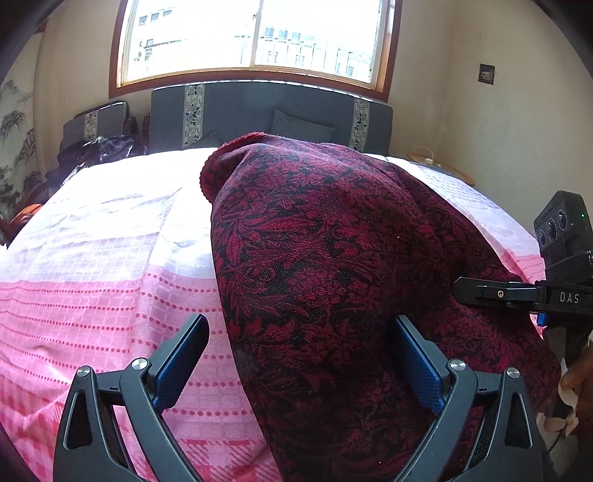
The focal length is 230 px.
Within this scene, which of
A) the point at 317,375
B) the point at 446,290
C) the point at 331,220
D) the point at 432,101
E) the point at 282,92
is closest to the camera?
the point at 317,375

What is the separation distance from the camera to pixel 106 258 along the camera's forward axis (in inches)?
6.51

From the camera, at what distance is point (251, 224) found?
3.86 inches

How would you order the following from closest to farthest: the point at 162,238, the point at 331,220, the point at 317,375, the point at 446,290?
1. the point at 317,375
2. the point at 331,220
3. the point at 446,290
4. the point at 162,238

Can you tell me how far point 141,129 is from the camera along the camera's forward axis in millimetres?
999

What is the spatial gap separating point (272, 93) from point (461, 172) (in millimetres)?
1417

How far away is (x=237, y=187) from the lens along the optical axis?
111 mm

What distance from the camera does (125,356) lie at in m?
0.104

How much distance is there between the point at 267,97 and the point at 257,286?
128.4cm

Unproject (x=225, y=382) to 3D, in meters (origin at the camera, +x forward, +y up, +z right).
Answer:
(0.110, -0.076, -0.041)

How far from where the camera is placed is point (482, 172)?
1.192 meters

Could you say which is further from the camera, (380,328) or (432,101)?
(432,101)

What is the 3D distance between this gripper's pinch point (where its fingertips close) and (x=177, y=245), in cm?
13.2

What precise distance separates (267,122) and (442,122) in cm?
148.8

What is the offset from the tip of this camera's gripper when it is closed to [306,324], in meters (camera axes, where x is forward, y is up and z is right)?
(-0.051, 0.007, 0.004)

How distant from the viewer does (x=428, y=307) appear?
0.116 meters

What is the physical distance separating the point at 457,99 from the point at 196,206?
6.844 ft

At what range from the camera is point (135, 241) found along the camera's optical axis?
0.625 feet

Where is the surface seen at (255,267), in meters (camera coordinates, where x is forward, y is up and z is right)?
(0.090, -0.007, -0.016)

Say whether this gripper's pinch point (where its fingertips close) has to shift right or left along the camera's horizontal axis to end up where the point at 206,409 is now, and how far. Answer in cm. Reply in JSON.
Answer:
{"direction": "left", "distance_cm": 4.9}

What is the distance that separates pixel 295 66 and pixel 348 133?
26.22 inches

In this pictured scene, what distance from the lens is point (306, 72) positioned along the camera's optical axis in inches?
47.22

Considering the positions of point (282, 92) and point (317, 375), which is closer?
point (317, 375)

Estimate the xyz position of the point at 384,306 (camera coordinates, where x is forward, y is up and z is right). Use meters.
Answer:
(0.094, -0.025, 0.039)

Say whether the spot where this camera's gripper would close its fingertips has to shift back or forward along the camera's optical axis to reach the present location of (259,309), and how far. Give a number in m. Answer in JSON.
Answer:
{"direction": "back", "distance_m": 0.047}

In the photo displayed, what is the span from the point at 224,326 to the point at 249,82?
1298 mm

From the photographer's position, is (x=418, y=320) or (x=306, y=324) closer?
(x=306, y=324)
